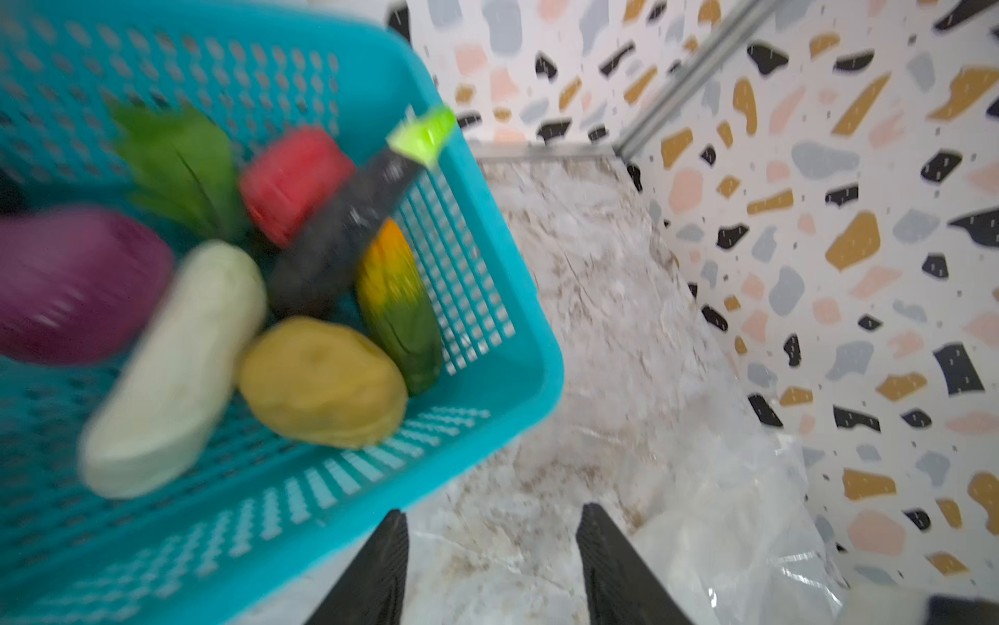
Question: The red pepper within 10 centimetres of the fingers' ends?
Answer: No.

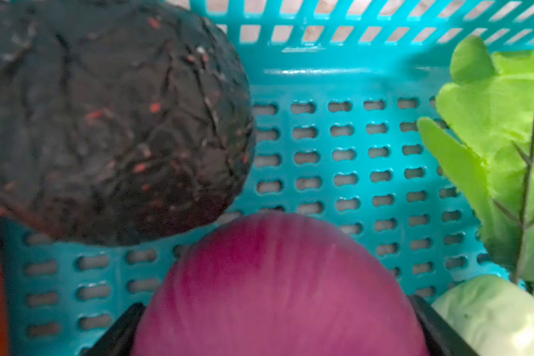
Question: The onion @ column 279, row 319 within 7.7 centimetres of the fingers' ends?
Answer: Yes.

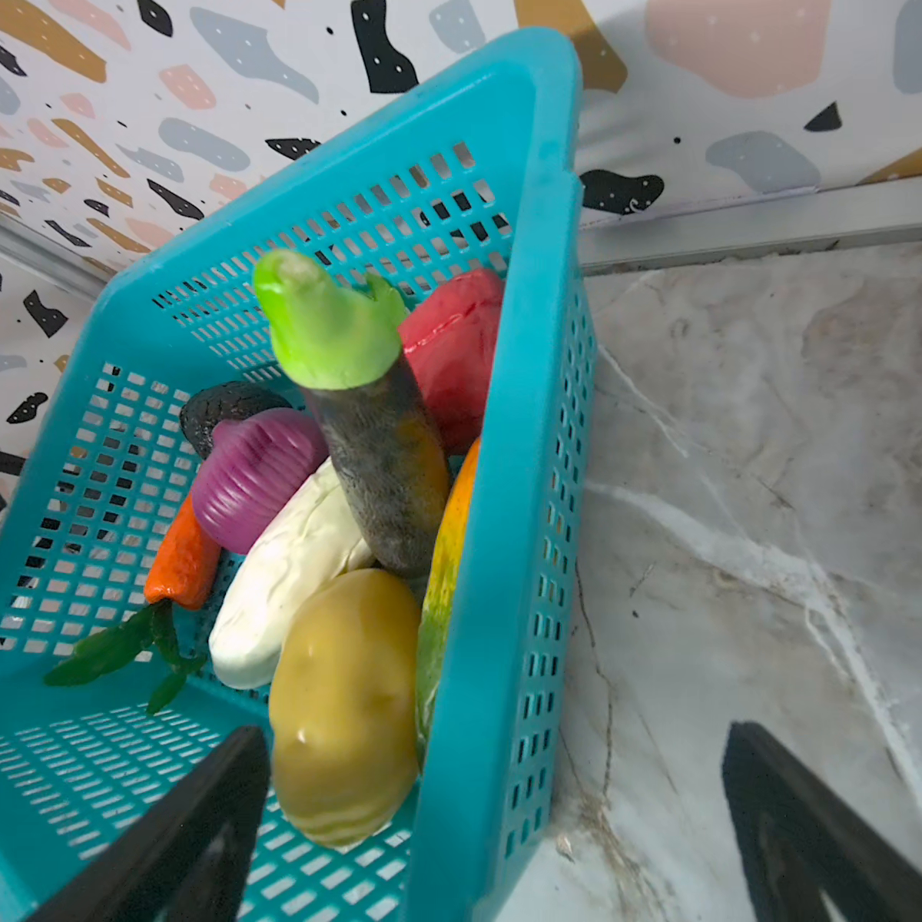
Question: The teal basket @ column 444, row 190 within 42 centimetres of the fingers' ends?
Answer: Yes.

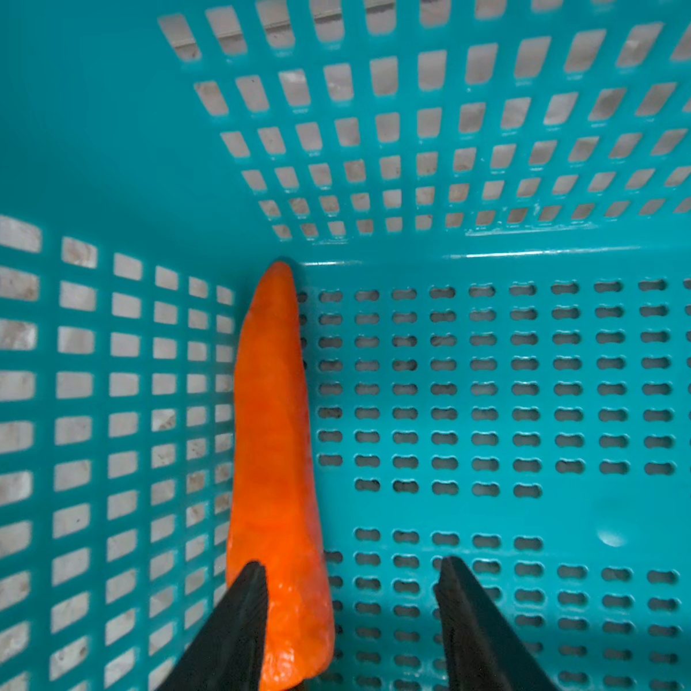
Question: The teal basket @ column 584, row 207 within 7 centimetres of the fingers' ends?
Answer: No.

